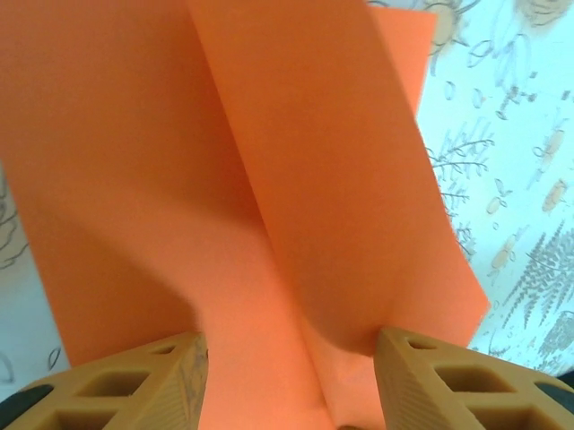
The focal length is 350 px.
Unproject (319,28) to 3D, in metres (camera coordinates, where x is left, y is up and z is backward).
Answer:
(-0.008, 0.039, -0.073)

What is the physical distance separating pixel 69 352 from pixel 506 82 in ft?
0.502

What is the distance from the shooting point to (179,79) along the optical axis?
0.068 metres

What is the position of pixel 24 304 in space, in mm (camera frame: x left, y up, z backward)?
(52, -18, -71)

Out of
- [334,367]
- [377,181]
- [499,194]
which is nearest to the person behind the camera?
[377,181]

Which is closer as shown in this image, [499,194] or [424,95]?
[424,95]

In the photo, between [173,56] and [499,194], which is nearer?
[173,56]

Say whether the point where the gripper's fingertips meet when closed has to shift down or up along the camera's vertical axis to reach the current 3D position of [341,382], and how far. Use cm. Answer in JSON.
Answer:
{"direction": "down", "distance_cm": 2.0}

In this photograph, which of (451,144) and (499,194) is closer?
(451,144)

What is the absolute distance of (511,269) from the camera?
7.66 inches

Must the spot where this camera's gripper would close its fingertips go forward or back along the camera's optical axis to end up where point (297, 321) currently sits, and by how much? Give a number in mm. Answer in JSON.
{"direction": "forward", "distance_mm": 18}

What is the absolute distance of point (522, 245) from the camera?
188 mm

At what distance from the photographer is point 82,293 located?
7.5cm

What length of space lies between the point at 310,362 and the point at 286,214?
62 millimetres

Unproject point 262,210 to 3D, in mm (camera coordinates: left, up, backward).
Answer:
(5, 1, -88)

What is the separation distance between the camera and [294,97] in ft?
0.250

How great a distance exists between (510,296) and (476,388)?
17.2cm

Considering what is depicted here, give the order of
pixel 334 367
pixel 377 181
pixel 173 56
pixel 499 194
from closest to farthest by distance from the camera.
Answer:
pixel 173 56 → pixel 377 181 → pixel 334 367 → pixel 499 194

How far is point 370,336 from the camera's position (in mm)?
104

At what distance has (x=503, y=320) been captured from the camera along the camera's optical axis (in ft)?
0.736

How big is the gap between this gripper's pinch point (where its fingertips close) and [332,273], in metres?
0.022

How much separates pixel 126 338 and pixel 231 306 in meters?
0.027

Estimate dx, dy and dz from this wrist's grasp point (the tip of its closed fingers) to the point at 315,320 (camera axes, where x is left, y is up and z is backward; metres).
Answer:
(-0.007, 0.005, -0.007)

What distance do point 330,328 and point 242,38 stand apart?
78mm

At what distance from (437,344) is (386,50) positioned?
70mm

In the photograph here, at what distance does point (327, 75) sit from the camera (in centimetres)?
7.7

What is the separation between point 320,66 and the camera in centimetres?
7.6
